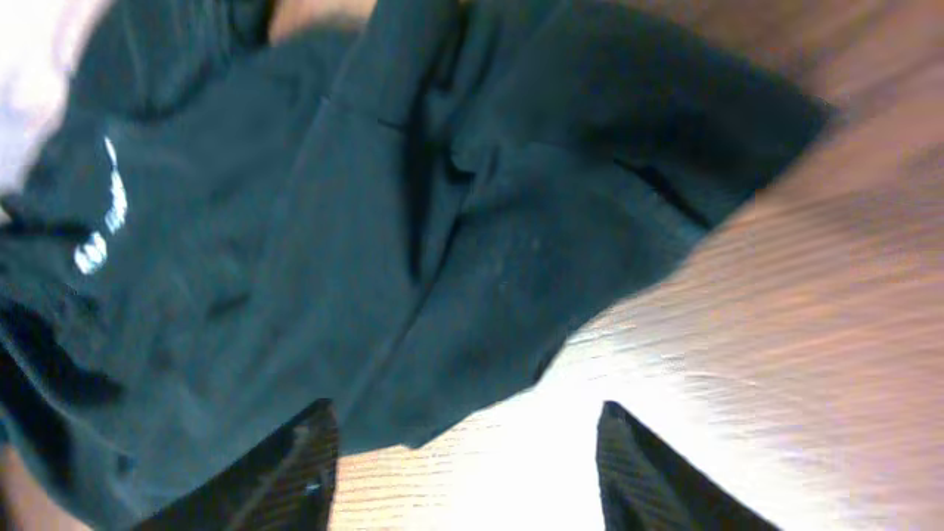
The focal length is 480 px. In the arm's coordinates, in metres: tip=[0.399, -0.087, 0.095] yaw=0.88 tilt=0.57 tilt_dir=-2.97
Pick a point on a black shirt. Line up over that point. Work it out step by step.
Black shirt: at (370, 221)
Going straight down, the gripper lands at: (585, 335)
Offset right in the picture: about -0.095 m
Offset up in the picture: about 0.045 m
Picture right, in the arm's axes = (cos(yaw), sin(yaw)) = (cos(0.88), sin(0.88)) = (0.637, 0.771)
Picture up, in the arm's axes = (-sin(yaw), cos(yaw)) = (-0.771, 0.637)
Move = offset right * picture right + offset up * picture up = -0.095 * (0.637, 0.771) + 0.045 * (-0.771, 0.637) = (-0.095, -0.045) m
New position = tip + move = (0.399, -0.087) + (-0.095, -0.045) = (0.304, -0.132) m
Distance to move = sqrt((-0.095)^2 + (-0.045)^2) = 0.105 m
Already lined up (within 0.02 m)? 0.105 >= 0.02, so no
